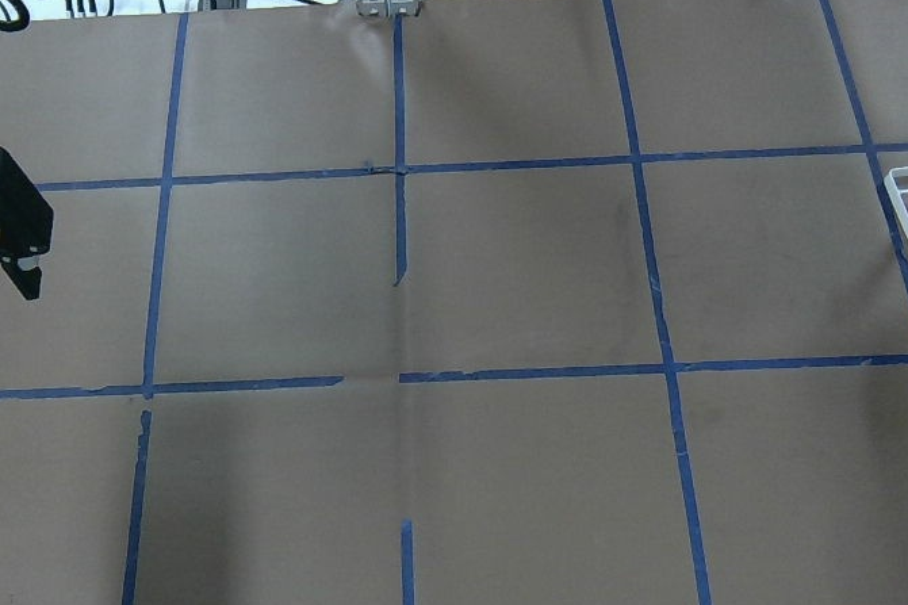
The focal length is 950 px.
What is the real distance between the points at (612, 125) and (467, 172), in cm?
16.2
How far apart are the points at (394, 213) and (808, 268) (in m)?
0.405
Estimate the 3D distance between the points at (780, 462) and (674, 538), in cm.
12.1
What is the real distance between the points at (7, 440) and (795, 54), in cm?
89.6
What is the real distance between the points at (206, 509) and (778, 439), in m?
0.512
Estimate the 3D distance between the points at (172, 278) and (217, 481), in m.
0.223
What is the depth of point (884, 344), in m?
0.871
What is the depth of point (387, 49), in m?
1.044
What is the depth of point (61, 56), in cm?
108.2
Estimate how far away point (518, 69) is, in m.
1.030
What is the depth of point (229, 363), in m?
0.901
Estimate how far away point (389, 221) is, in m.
0.954
